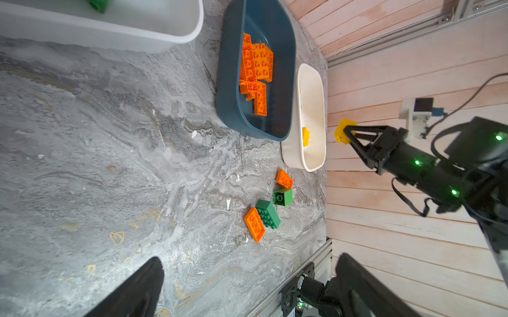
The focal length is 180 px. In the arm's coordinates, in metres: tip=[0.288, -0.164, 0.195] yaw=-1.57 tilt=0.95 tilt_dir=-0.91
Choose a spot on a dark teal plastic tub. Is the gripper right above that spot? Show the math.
Dark teal plastic tub: pixel (258, 18)
Where the gripper would land: (133, 215)
Gap right in the picture ≈ 0.201 m
Gap up in the picture ≈ 0.342 m
Picture right, in the arm's axes = (cos(yaw), sin(yaw)) = (cos(-1.57), sin(-1.57)) = (0.001, -1.000)
Picture up, in the arm's axes = (-sin(yaw), cos(yaw)) = (1.000, 0.001)
Move = gap right × picture right + gap up × picture up = 0.201 × (0.001, -1.000) + 0.342 × (1.000, 0.001) = (0.342, -0.201) m
New position = tip + move = (0.288, -0.164) + (0.342, -0.201) = (0.630, -0.365) m
Distance to move = √(0.342² + (-0.201)²) = 0.397 m
Lined up (within 0.02 m)? 0.397 ≥ 0.02, so no
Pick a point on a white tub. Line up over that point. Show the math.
White tub: pixel (300, 153)
Where the gripper would land: (133, 215)
Gap right in the picture ≈ 0.324 m
Gap up in the picture ≈ 0.091 m
Picture right, in the arm's axes = (cos(yaw), sin(yaw)) = (cos(-1.57), sin(-1.57)) = (0.001, -1.000)
Picture up, in the arm's axes = (-sin(yaw), cos(yaw)) = (1.000, 0.001)
Move = gap right × picture right + gap up × picture up = 0.324 × (0.001, -1.000) + 0.091 × (1.000, 0.001) = (0.091, -0.324) m
New position = tip + move = (0.288, -0.164) + (0.091, -0.324) = (0.379, -0.488) m
Distance to move = √(0.091² + (-0.324)²) = 0.337 m
Already lined up (within 0.02 m)? 0.337 ≥ 0.02, so no
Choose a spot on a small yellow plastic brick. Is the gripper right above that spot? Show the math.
Small yellow plastic brick: pixel (341, 138)
Where the gripper would land: (133, 215)
Gap right in the picture ≈ 0.370 m
Gap up in the picture ≈ 0.122 m
Picture right, in the arm's axes = (cos(yaw), sin(yaw)) = (cos(-1.57), sin(-1.57)) = (0.001, -1.000)
Picture up, in the arm's axes = (-sin(yaw), cos(yaw)) = (1.000, 0.001)
Move = gap right × picture right + gap up × picture up = 0.370 × (0.001, -1.000) + 0.122 × (1.000, 0.001) = (0.122, -0.370) m
New position = tip + move = (0.288, -0.164) + (0.122, -0.370) = (0.410, -0.534) m
Distance to move = √(0.122² + (-0.370)²) = 0.390 m
Lined up (within 0.02 m)? 0.390 ≥ 0.02, so no
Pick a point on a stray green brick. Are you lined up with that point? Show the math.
Stray green brick: pixel (270, 219)
Where the gripper would land: (133, 215)
Gap right in the picture ≈ 0.253 m
Gap up in the picture ≈ -0.046 m
Picture right, in the arm's axes = (cos(yaw), sin(yaw)) = (cos(-1.57), sin(-1.57)) = (0.001, -1.000)
Picture up, in the arm's axes = (-sin(yaw), cos(yaw)) = (1.000, 0.001)
Move = gap right × picture right + gap up × picture up = 0.253 × (0.001, -1.000) + (-0.046) × (1.000, 0.001) = (-0.046, -0.253) m
New position = tip + move = (0.288, -0.164) + (-0.046, -0.253) = (0.242, -0.417) m
Distance to move = √((-0.046)² + (-0.253)²) = 0.257 m
Lined up (within 0.02 m)? 0.257 ≥ 0.02, so no
